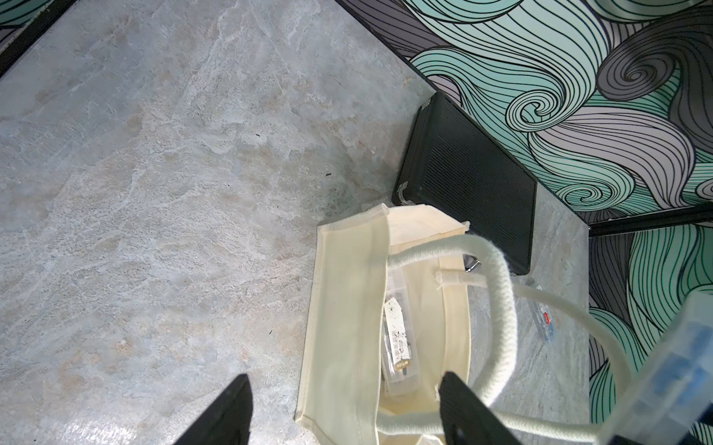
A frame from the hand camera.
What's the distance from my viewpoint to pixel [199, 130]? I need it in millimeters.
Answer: Approximately 330 mm.
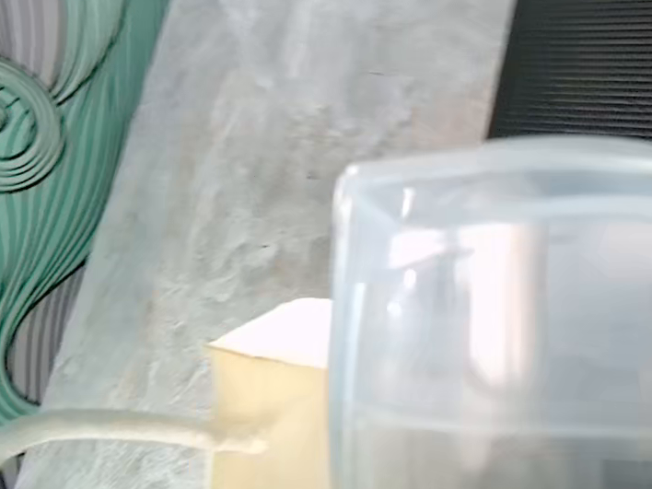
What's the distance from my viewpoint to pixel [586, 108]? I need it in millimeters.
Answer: Approximately 371 mm.
